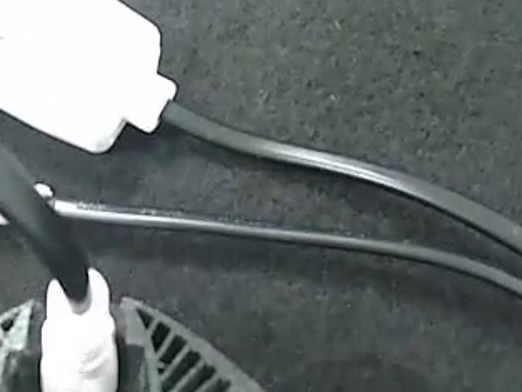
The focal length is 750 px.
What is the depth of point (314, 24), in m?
0.17
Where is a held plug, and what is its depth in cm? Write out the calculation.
Location: (77, 364)
Opposite edges: (40, 370), (117, 363)
Size in pixels = √((117 - 40)² + (370 - 363)²) = 77 px
Real size ≈ 1.2 cm
Depth = focal length · real size / size in pixels = 750 · 1.2 / 77 = 11.7 cm
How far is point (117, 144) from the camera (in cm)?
16.6
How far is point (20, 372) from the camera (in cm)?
11.5
